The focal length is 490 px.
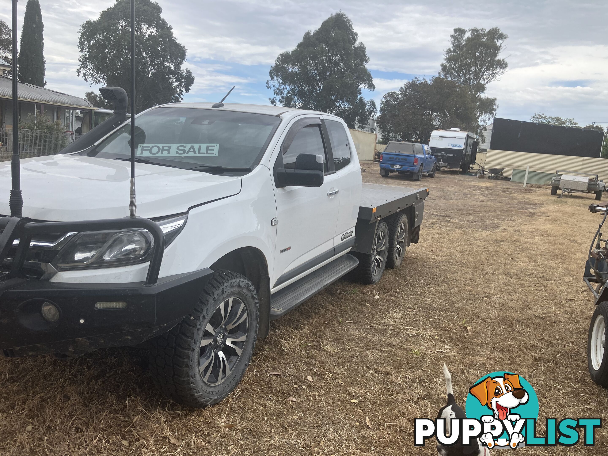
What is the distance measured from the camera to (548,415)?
3.29 meters

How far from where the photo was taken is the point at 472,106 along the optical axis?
167 feet

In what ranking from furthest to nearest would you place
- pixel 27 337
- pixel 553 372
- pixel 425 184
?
pixel 425 184, pixel 553 372, pixel 27 337

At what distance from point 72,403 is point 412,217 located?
5165 millimetres

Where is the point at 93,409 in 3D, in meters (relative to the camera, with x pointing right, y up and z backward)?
(-1.25, -1.07, -2.89)

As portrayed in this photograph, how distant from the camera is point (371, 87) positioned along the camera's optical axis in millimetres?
54625

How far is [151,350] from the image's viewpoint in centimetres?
274

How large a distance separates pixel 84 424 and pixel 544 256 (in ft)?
25.1

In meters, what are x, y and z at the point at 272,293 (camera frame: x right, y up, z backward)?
(-0.24, -0.51, -3.79)

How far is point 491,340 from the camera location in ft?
14.9

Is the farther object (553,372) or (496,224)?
(496,224)

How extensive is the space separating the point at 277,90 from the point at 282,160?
51946 millimetres

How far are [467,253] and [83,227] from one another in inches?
281

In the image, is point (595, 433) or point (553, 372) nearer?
point (595, 433)

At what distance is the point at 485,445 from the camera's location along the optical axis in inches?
80.0

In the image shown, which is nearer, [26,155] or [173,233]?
[173,233]

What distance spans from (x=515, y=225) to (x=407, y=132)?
40.7 meters

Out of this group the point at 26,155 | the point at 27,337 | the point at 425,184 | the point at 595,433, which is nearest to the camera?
the point at 27,337

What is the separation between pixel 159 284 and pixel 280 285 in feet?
4.86

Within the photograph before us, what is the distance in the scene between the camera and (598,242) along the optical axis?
4.88 meters

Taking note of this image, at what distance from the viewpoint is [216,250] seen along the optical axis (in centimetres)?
281

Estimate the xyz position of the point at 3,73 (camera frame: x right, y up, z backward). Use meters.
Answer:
(-14.69, 7.55, -23.84)

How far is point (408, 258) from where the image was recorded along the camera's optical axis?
7.66 m
